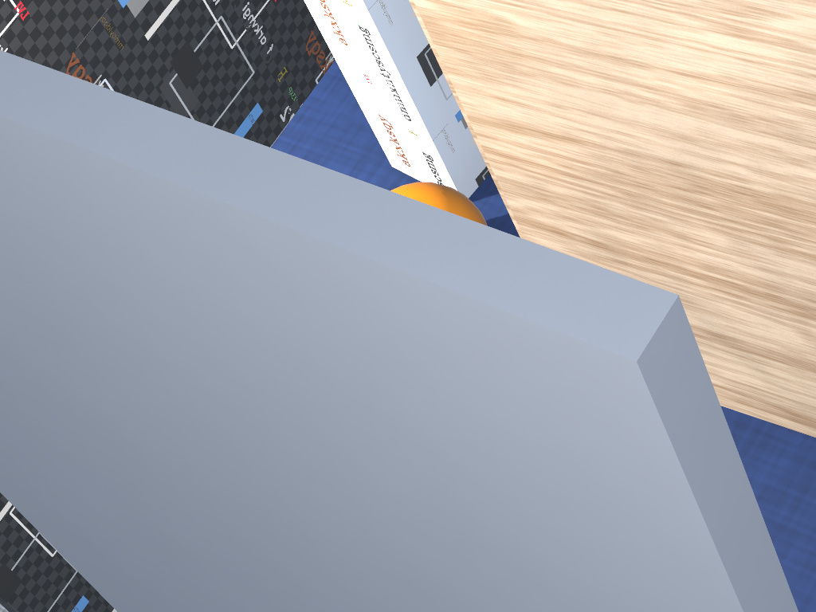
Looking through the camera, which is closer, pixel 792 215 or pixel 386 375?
pixel 386 375

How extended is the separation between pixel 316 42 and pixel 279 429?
37.71 inches

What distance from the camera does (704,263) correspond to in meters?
0.904

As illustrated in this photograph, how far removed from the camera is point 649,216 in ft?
2.933

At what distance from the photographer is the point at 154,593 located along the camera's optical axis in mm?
1125

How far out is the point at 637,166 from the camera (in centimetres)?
86.3

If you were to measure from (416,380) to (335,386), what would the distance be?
54 mm

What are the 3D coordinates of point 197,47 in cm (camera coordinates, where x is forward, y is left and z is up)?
(151.4, 15.6, 19.1)

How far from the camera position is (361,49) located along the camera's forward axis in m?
1.064

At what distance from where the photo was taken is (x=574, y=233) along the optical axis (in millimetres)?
947

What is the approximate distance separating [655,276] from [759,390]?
8.8 cm

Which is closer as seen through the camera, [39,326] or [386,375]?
[386,375]

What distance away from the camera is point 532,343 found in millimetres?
505

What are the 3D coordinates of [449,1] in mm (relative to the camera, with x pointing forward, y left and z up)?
(831, -17, 123)

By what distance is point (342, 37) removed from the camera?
106.9cm

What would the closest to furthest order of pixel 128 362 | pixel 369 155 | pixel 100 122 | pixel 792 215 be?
1. pixel 100 122
2. pixel 128 362
3. pixel 792 215
4. pixel 369 155

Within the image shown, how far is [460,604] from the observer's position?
2.496ft

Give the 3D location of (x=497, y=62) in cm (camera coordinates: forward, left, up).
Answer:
(85.1, -3.7, 10.1)

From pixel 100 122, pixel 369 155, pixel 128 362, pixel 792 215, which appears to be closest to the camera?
pixel 100 122

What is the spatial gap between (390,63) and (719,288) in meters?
0.232

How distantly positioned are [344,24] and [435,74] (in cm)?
5.8

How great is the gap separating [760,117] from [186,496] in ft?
0.957
